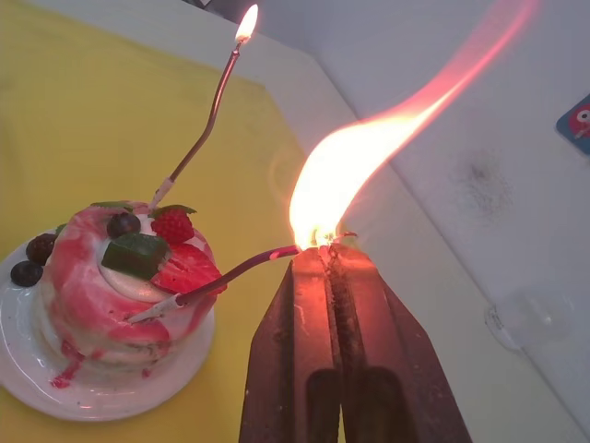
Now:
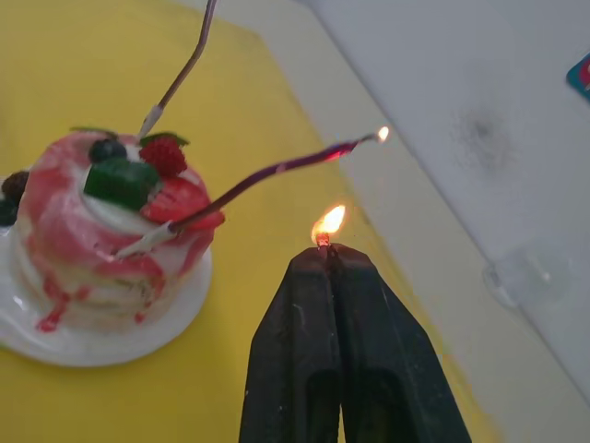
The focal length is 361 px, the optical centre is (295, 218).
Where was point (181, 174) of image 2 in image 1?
[188, 241]
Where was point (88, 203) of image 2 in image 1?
[106, 273]
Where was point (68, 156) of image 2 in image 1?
[89, 228]
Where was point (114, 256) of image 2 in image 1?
[127, 321]
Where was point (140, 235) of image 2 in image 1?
[150, 303]
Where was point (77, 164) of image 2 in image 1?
[97, 236]
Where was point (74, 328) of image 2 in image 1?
[86, 384]
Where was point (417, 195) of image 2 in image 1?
[417, 237]
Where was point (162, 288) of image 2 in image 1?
[168, 348]
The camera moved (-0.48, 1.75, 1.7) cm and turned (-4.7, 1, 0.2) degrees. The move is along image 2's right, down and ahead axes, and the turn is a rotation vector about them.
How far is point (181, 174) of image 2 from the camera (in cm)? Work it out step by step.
Same point in image 1: (188, 241)
Lens distortion: small
With the camera's turn undone = (188, 241) rotated by (4.7, -1, -0.2) degrees = (181, 212)
Shift in y = 212 - 174 = 38 px
Pixels from centre = 212 - 218 = -6 px
Depth = (focal length * move down - pixels from centre * move ahead) / shift = (361 * 1.75 - (-6) * 1.7) / 38 = (631.75 - (-10.2)) / 38 = 641.95 / 38 = 16.9 cm
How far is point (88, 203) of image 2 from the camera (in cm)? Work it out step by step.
Same point in image 1: (106, 273)
Lens distortion: small
With the camera's turn undone = (106, 273) rotated by (4.7, -1, -0.2) degrees = (100, 244)
Shift in y = 244 - 203 = 41 px
Pixels from centre = 244 - 218 = 26 px
Depth = (focal length * move down - pixels from centre * move ahead) / shift = (361 * 1.75 - 26 * 1.7) / 41 = (631.75 - 44.2) / 41 = 587.55 / 41 = 14.3 cm
